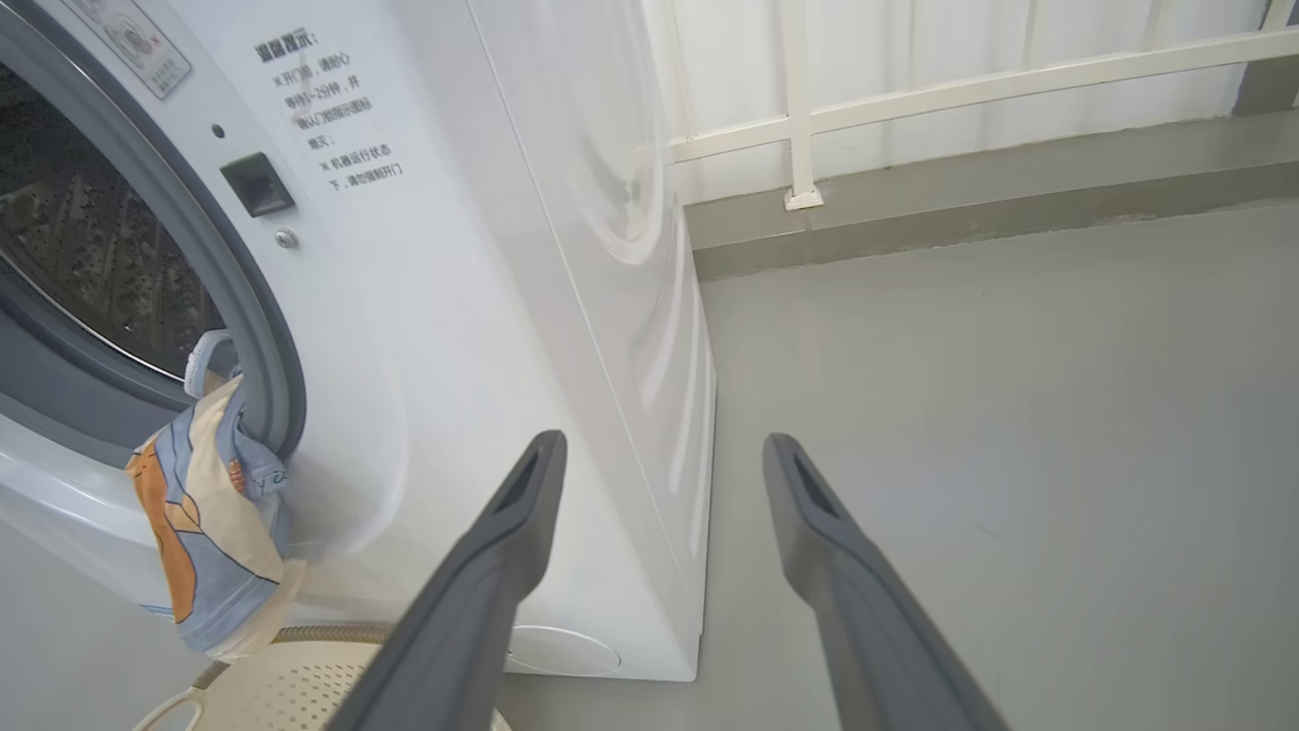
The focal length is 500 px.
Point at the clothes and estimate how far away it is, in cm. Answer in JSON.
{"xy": [203, 527], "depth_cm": 28.3}
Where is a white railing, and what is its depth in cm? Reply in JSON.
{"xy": [802, 123], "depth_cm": 77.0}
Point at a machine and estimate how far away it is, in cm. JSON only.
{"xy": [527, 253], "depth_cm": 18.5}
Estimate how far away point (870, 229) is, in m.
0.788
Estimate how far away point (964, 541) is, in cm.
43.4
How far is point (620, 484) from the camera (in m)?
0.262
